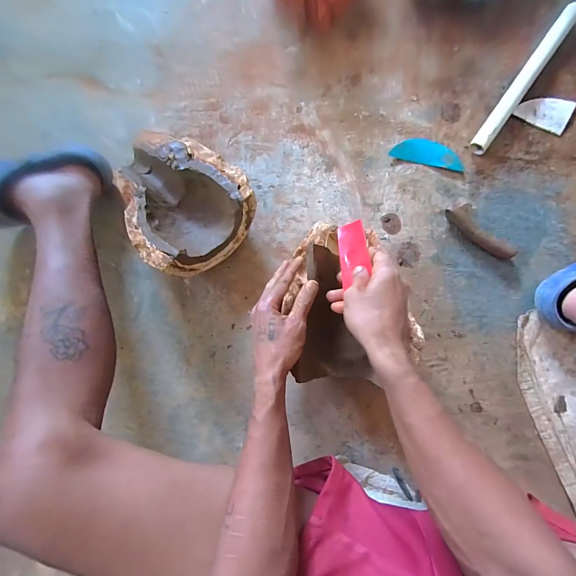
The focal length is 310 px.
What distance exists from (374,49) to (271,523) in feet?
2.314

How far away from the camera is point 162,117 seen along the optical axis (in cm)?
56.5

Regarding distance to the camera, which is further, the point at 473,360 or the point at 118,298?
the point at 118,298

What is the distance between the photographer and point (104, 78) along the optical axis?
58.7cm

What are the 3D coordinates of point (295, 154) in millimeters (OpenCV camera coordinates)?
(12, -230, 539)

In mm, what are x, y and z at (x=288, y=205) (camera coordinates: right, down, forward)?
(1, -142, 534)

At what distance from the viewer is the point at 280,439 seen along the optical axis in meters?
0.357

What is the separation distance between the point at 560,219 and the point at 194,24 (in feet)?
2.330

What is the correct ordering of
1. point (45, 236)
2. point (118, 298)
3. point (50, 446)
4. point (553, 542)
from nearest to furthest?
point (553, 542)
point (50, 446)
point (45, 236)
point (118, 298)

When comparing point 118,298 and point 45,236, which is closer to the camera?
point 45,236

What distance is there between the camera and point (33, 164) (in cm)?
46.3

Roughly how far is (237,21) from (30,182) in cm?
44.6

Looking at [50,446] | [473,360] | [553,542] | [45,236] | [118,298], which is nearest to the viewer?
[553,542]

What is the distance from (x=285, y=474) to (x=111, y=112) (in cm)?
66.9

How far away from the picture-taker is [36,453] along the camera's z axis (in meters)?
0.308

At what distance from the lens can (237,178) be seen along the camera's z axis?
455mm

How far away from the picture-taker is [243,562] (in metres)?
0.299

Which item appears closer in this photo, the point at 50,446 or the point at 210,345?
the point at 50,446

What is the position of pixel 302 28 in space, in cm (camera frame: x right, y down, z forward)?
(2.5, -43.4, 52.6)

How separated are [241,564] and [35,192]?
1.840 ft

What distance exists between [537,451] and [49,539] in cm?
62.1

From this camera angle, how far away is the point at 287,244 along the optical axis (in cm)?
53.0

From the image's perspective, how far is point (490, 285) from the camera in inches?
19.46
